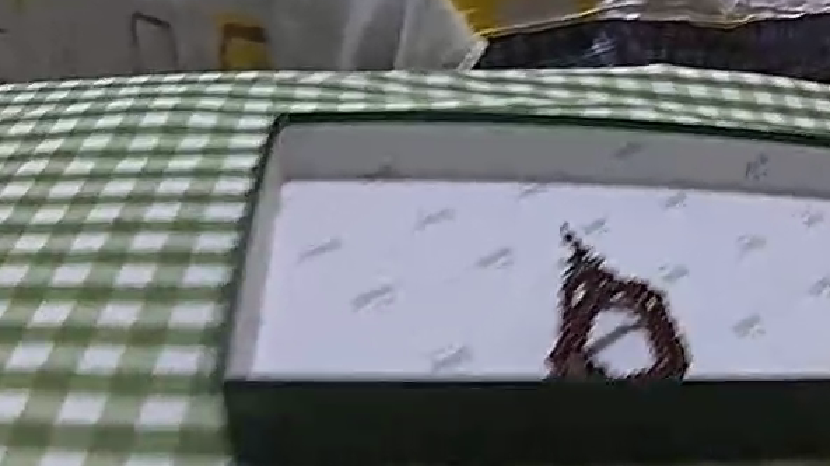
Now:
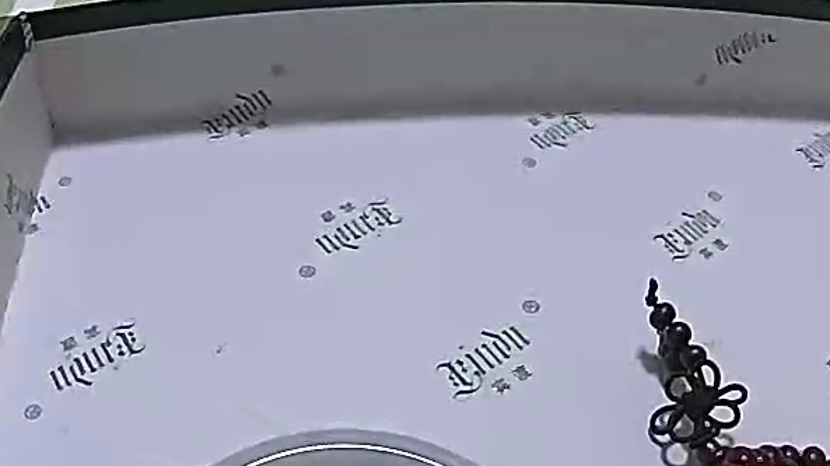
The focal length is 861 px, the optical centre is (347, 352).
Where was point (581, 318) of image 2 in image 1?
[536, 249]
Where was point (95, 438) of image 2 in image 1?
[324, 273]
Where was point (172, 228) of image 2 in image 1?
[350, 213]
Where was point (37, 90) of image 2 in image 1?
[280, 150]
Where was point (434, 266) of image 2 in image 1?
[471, 231]
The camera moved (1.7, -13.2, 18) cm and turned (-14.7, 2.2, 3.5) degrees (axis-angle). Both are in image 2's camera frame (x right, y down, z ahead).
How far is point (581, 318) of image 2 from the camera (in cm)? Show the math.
Same point in image 1: (536, 249)
Lens distortion: small
Without the rotation = (536, 249) rotated by (14.7, -2.2, -3.5) degrees = (499, 3)
Shift in y = 3 - 318 = -315 px
Pixels from centre = 3 - 352 = -349 px
Depth = (focal length * move down - pixels from centre * move ahead) / shift = (861 * (-13.2) - (-349) * 18) / (-315) = (-11365.2 - (-6282)) / (-315) = -5083.2 / (-315) = 16.1 cm
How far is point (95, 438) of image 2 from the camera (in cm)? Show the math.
Same point in image 1: (324, 273)
Lens distortion: too large to triangulate
Depth by eye ~ 14.6 cm
